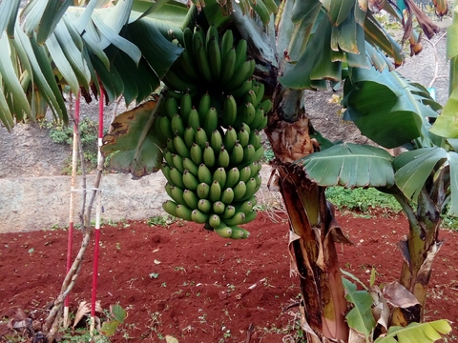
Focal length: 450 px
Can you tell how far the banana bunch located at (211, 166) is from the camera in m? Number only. 1.81
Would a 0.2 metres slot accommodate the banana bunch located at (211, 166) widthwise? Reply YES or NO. NO
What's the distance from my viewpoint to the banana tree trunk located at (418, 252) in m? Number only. 2.22
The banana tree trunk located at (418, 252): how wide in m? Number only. 0.17
